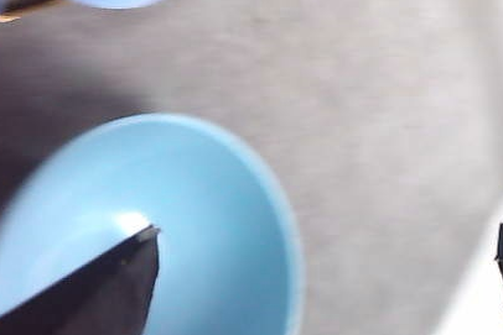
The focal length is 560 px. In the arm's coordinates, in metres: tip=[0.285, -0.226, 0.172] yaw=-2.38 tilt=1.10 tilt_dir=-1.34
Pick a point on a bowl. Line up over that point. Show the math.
Bowl: pixel (172, 242)
Going straight down, the gripper lands at: (52, 324)
Error right in the image ≈ 0.036 m
Error up in the image ≈ 0.035 m
Image right, in the arm's axes = (cos(yaw), sin(yaw)) = (cos(-2.38), sin(-2.38)) = (-0.724, -0.690)
Image up, in the arm's axes = (-sin(yaw), cos(yaw)) = (0.690, -0.724)
Move = error right × image right + error up × image up = 0.036 × (-0.724, -0.690) + 0.035 × (0.690, -0.724) = (-0.002, -0.050) m
Goal = tip + move = (0.285, -0.226) + (-0.002, -0.050) = (0.283, -0.276) m
Distance to move = √((-0.002)² + (-0.050)²) = 0.050 m
Lined up before the move (within 0.02 m)? 0.050 ≥ 0.02, so no
